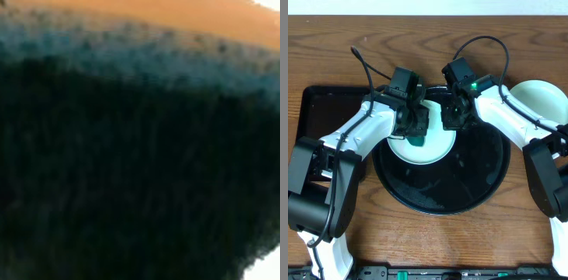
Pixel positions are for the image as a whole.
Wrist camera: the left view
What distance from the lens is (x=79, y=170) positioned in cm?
5.3

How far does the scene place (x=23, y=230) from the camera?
57 millimetres

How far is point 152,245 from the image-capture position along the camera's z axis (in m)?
0.058

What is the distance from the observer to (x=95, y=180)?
54 millimetres

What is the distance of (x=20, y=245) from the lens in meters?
0.058

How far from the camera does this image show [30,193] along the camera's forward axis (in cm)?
5.5

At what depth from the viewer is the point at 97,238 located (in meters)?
0.057

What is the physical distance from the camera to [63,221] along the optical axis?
2.21 inches

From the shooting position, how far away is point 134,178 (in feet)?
0.176
